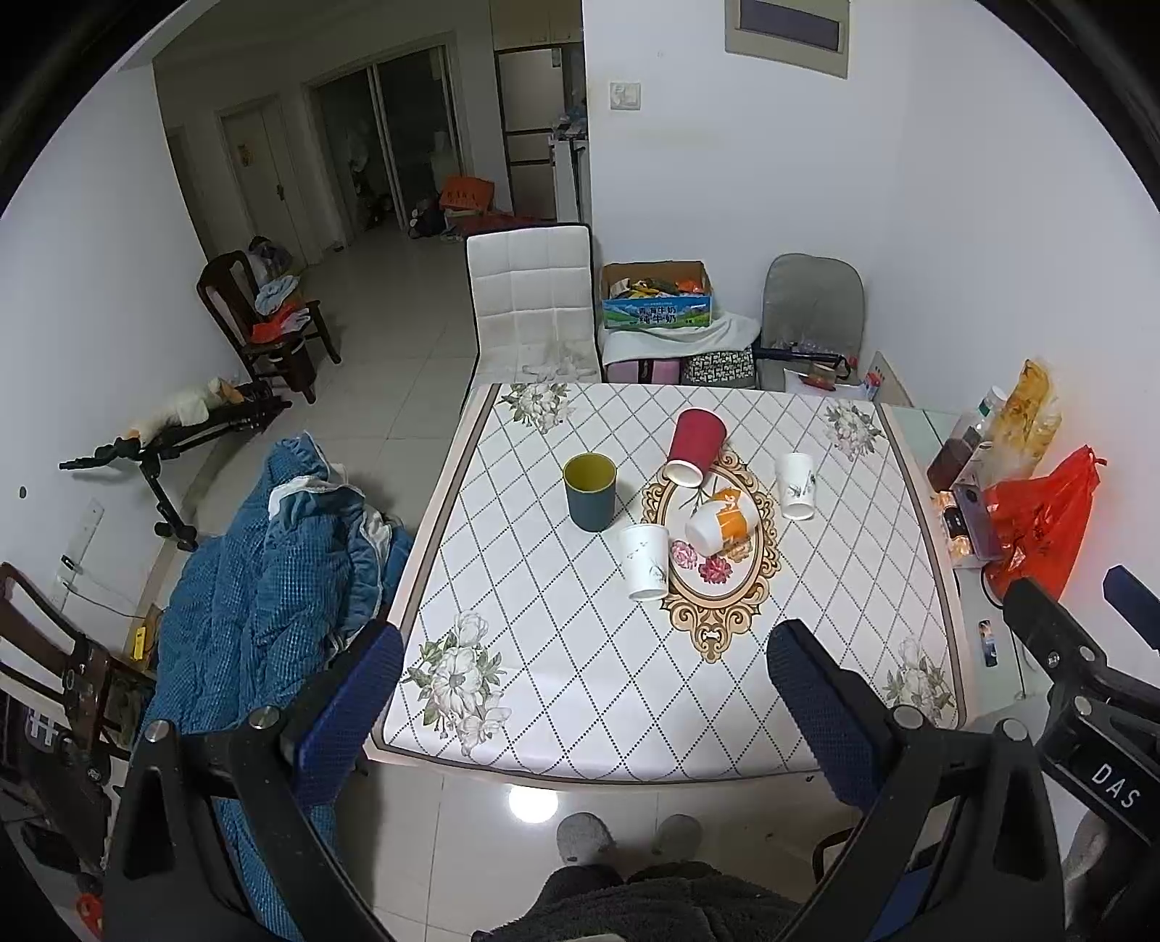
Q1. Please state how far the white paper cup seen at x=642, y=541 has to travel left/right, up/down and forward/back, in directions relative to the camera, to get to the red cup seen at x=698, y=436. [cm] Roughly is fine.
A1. right 10 centimetres; up 15 centimetres; forward 11 centimetres

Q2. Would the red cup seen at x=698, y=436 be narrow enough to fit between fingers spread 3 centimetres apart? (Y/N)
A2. N

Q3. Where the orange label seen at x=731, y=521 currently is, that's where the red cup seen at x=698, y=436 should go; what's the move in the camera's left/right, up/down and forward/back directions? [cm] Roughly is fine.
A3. right 2 centimetres; down 13 centimetres; back 10 centimetres

